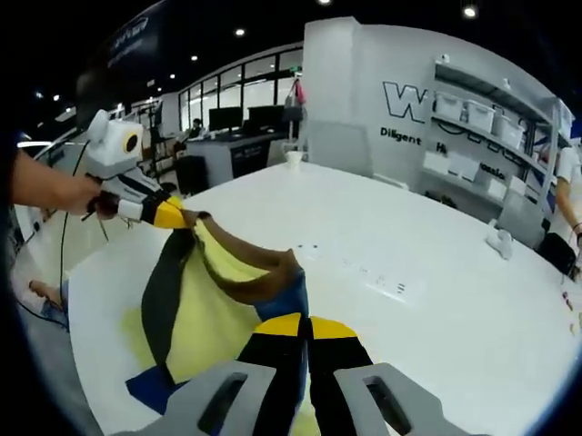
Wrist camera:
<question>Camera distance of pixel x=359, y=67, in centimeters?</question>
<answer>about 173.2 centimeters</answer>
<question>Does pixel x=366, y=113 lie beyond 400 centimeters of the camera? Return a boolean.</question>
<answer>false</answer>
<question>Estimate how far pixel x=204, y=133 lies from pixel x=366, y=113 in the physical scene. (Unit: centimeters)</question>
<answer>about 225.6 centimeters</answer>
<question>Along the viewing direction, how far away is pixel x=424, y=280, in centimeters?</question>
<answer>about 33.3 centimeters</answer>
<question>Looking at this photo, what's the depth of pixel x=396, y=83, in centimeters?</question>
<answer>about 161.3 centimeters</answer>
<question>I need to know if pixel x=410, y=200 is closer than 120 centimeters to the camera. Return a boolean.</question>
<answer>true</answer>
